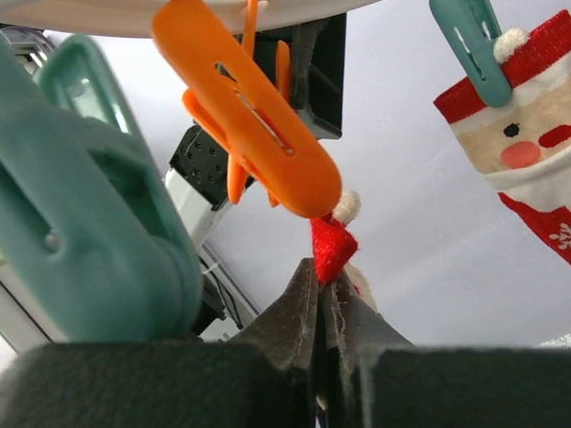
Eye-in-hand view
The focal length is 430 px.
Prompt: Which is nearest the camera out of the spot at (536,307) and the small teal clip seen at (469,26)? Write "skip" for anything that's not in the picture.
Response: small teal clip seen at (469,26)

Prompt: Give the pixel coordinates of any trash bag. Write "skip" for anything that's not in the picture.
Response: skip

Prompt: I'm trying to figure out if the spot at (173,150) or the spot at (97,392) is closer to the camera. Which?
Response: spot at (97,392)

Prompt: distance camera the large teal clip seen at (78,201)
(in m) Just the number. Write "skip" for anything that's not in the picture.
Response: 0.073

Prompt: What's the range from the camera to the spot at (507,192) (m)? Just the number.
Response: 0.186

